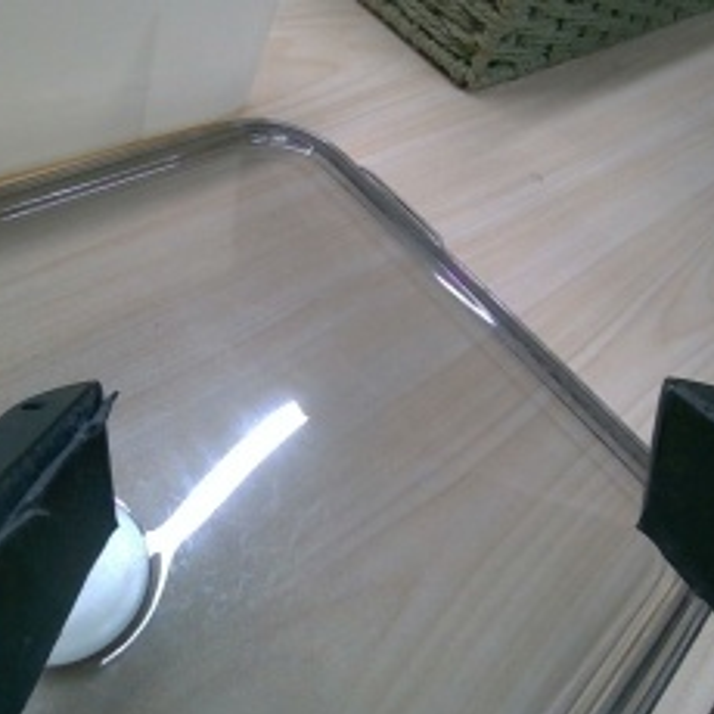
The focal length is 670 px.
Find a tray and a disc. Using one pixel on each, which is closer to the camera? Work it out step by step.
Tray: at (526, 339), depth ≈ 21.2 cm
Disc: at (103, 597), depth ≈ 13.0 cm
Comparison: 13.0 < 21.2
Closer to the camera: disc
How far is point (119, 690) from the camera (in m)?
0.13
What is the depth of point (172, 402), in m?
0.17
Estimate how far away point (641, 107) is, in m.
0.33
